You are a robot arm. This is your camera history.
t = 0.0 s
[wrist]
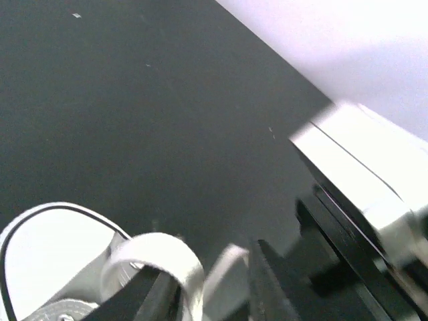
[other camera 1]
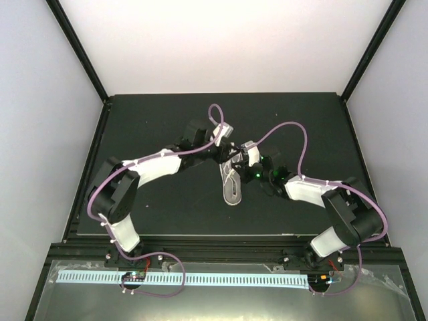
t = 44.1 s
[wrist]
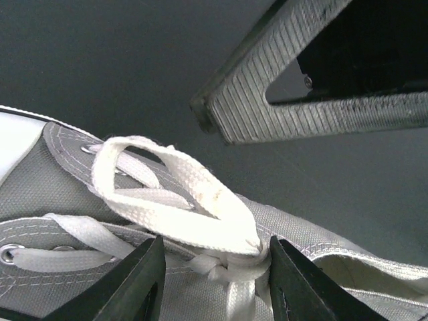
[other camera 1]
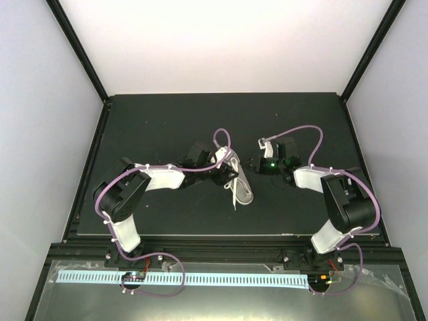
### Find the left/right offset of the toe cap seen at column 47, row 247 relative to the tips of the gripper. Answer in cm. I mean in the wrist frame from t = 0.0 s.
left: 10.7

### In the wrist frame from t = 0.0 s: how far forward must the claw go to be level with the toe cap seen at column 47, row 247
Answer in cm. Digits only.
5.1

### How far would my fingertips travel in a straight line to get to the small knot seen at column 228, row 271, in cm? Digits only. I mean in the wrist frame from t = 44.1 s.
0.9

